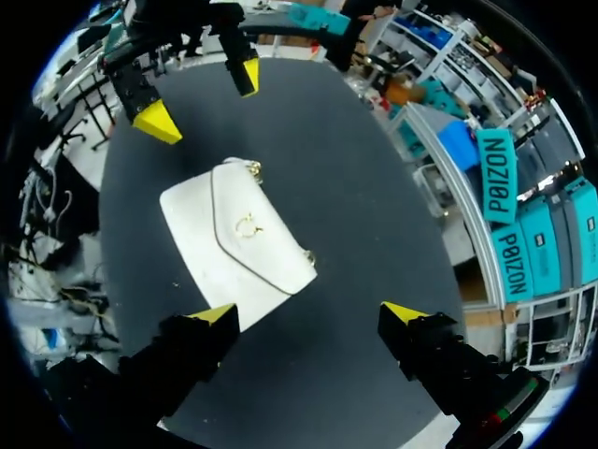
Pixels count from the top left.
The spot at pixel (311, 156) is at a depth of 365 millimetres.
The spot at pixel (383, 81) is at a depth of 1739 millimetres.
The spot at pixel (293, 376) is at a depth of 239 millimetres.
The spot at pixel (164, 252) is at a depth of 239 millimetres.
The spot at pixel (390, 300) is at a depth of 321 millimetres.
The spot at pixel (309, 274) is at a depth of 243 millimetres.
